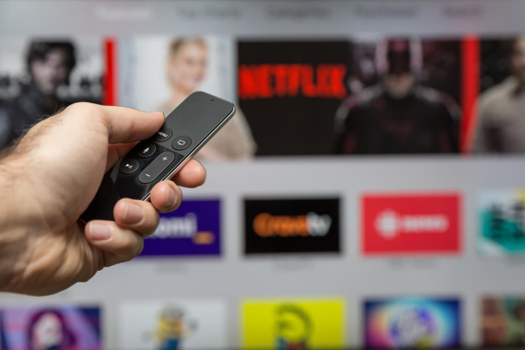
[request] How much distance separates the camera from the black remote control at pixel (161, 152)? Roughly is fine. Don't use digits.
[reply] Fifteen inches
